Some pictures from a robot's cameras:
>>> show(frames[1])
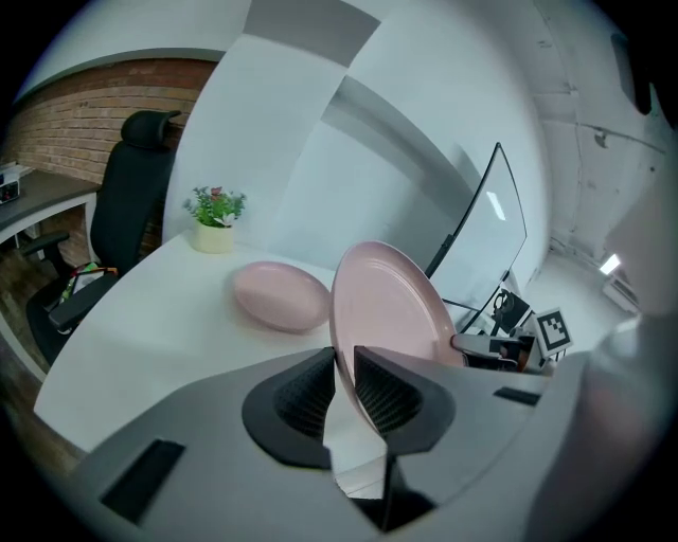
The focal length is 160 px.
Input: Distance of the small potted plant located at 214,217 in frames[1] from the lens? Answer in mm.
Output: 350
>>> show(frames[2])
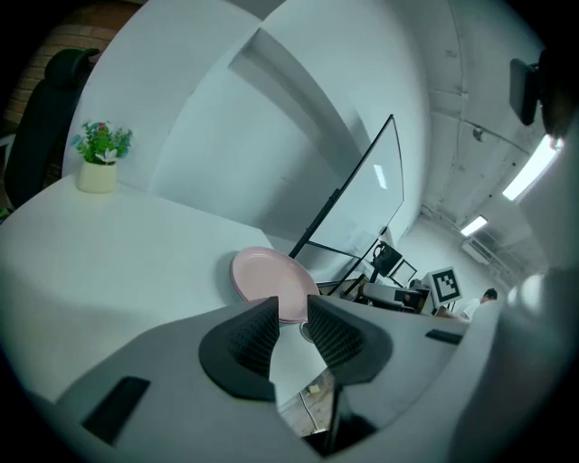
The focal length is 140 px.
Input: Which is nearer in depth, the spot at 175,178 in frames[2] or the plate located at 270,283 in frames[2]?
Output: plate located at 270,283 in frames[2]
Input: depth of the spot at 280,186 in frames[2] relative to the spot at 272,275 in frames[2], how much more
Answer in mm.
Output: 430
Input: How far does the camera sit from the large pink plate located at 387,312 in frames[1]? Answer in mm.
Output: 182
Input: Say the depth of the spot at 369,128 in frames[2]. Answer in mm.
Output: 698
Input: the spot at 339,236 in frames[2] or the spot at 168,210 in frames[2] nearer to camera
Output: spot at 168,210 in frames[2]
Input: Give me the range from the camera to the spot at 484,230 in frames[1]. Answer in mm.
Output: 708
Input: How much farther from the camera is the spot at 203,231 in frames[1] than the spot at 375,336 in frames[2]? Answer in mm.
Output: 297
